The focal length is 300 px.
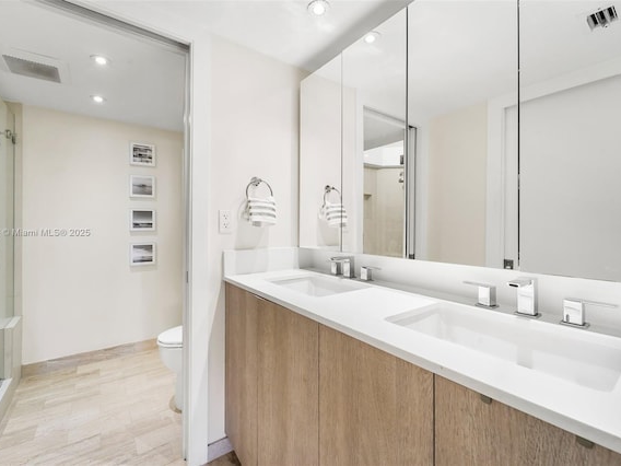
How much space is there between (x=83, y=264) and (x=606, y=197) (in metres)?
3.29

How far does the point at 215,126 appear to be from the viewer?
157 cm

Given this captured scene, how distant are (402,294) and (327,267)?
0.66 meters

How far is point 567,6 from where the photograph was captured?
0.93 m

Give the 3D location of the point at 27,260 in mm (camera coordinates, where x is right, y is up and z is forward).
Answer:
(-2259, -223, 2304)

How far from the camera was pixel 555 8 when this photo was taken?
0.95m

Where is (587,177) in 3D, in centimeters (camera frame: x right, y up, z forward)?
(81, 16, 91)

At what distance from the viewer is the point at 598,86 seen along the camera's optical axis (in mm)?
892

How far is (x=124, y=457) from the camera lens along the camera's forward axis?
1.51m

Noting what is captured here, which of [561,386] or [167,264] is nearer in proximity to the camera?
[561,386]

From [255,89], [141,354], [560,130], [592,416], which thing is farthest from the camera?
[141,354]

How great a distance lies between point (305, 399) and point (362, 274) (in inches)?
28.1

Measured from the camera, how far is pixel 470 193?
1.19 metres

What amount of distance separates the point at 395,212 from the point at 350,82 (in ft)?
2.54

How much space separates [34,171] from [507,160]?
3.17 meters

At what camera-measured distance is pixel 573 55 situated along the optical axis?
93 centimetres

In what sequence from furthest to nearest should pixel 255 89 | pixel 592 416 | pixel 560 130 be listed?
pixel 255 89 → pixel 560 130 → pixel 592 416

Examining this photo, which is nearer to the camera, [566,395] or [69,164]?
[566,395]

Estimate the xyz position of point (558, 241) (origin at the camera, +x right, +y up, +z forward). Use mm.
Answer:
(774, -26, 968)

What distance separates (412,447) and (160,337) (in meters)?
1.86

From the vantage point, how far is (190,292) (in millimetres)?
1511

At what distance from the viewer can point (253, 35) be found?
1.58 metres
